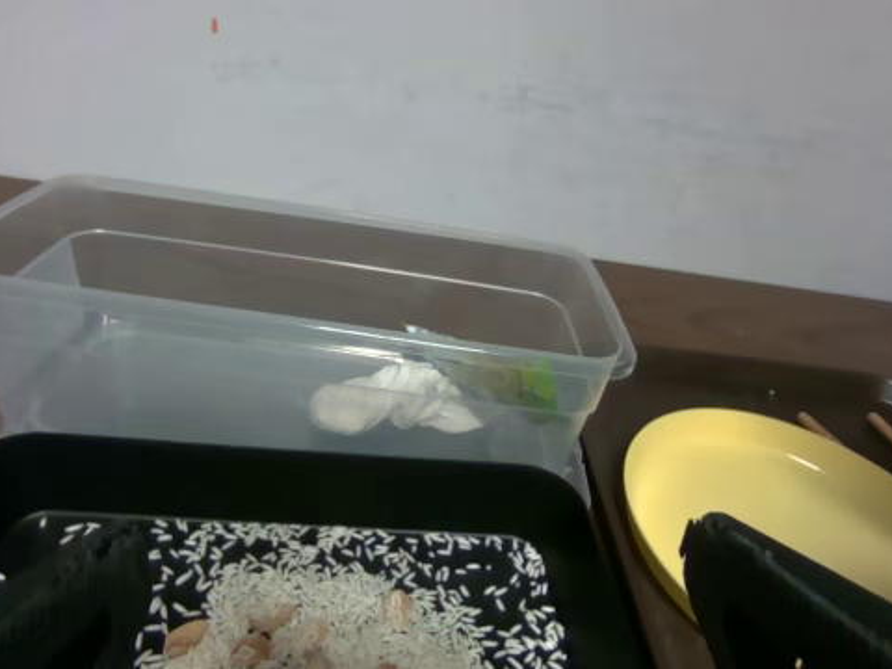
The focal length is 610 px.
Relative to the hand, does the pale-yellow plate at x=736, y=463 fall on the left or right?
The pale-yellow plate at x=736, y=463? right.
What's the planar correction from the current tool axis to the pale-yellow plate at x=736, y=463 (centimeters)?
It's 19.5cm to the right and 15.5cm down.
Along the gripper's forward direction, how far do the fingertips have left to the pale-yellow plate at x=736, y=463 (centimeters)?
Close to 22.0cm.
